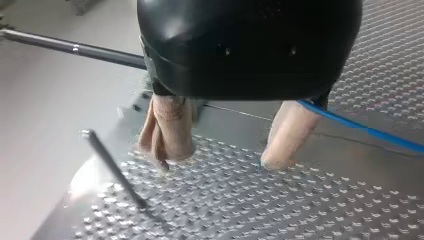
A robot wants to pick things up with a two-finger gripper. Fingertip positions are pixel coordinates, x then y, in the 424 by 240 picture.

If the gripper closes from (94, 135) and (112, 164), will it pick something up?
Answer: Yes

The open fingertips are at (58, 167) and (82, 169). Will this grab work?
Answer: No

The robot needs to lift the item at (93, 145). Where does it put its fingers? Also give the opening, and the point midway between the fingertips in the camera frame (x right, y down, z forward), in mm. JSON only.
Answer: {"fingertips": [[79, 149], [121, 151]], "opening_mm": 46, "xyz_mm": [-121, 22, 319]}

